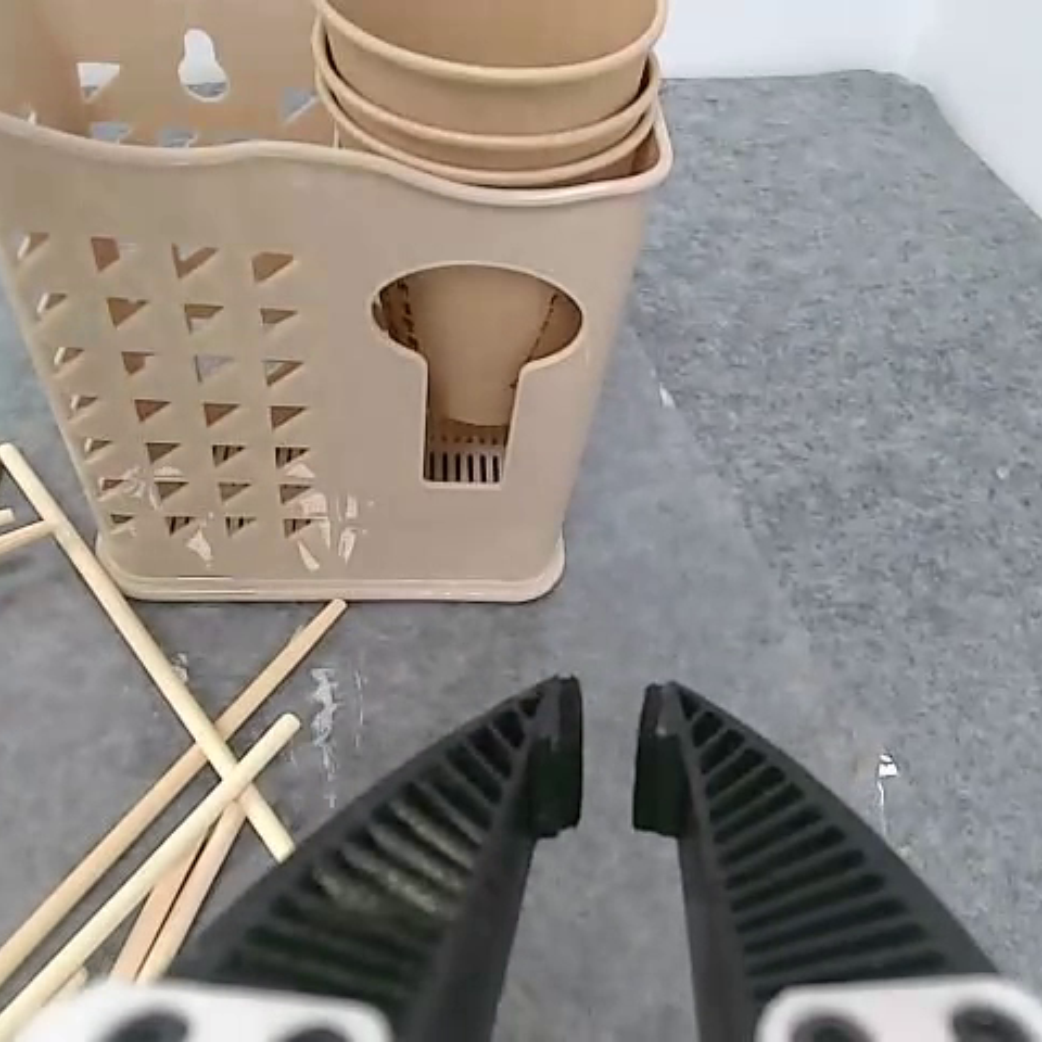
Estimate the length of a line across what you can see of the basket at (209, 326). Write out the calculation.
True span ~ 13.7 cm
Opposite edges: (12, 298), (624, 302)
Apparent span = sqrt((624 - 12)**2 + (302 - 298)**2) = 612 px
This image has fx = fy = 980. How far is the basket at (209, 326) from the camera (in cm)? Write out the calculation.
Distance from the camera = focal length * true span / apparent span = 980 * 13.7 / 612 = 21.9 cm
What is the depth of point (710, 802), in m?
0.105
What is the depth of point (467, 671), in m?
0.308
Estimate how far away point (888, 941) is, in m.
0.085
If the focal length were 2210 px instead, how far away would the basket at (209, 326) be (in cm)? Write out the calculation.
Distance from the camera = focal length * true span / apparent span = 2210 * 13.7 / 612 = 49.5 cm
